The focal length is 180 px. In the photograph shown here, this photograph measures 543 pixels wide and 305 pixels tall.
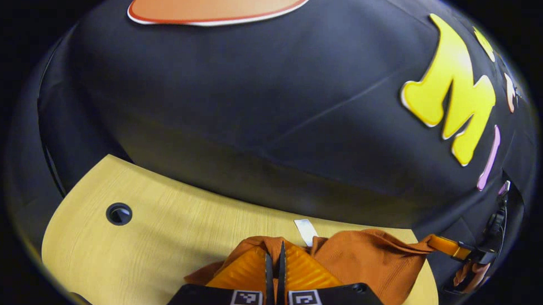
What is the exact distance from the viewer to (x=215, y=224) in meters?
0.27

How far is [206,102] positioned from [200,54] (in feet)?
0.22

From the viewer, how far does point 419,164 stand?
0.807 feet

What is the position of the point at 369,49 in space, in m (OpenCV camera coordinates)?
(0.114, -0.146, 0.157)

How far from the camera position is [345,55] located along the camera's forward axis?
16.3 centimetres

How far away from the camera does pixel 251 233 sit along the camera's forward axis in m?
0.28

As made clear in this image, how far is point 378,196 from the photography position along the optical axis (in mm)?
302

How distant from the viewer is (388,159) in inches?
9.40

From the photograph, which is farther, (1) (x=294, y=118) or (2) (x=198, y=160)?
(2) (x=198, y=160)

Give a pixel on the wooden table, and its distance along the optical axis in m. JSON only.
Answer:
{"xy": [146, 243], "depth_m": 0.181}

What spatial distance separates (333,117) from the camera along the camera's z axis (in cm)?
20.3

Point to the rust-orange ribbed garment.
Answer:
(370, 262)

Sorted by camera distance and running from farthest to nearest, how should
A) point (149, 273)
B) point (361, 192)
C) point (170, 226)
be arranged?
point (361, 192) → point (170, 226) → point (149, 273)

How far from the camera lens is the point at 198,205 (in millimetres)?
295

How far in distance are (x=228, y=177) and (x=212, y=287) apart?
0.753 feet

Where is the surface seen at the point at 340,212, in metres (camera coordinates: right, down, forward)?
(0.152, 0.146, 0.349)

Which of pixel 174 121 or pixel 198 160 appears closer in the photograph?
pixel 174 121

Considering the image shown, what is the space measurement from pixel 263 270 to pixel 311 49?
22.5 centimetres

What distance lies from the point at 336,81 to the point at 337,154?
0.11 meters
